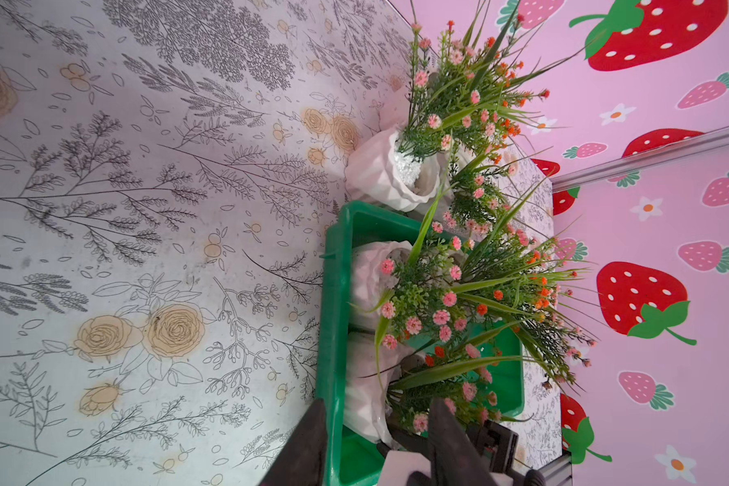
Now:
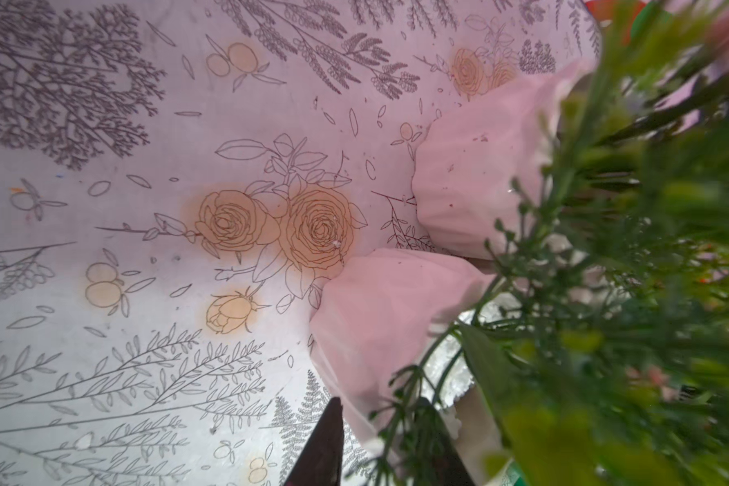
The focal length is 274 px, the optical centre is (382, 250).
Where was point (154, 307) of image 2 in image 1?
[295, 143]
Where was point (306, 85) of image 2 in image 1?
[340, 77]
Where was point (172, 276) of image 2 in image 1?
[300, 133]
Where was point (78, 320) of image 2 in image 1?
[274, 139]
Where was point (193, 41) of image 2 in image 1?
[306, 57]
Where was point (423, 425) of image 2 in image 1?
on the gripper
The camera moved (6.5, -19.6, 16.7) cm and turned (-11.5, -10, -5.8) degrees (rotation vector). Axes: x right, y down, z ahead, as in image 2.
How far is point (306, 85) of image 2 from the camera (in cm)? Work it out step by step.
Same point in image 1: (340, 77)
Lens distortion: small, but non-square pixels can throw off triangulation
Estimated depth ~ 13.3 cm
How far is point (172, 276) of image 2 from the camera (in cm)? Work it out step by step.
Same point in image 1: (300, 133)
Lens distortion: small, but non-square pixels can throw off triangulation
Estimated depth ~ 11.6 cm
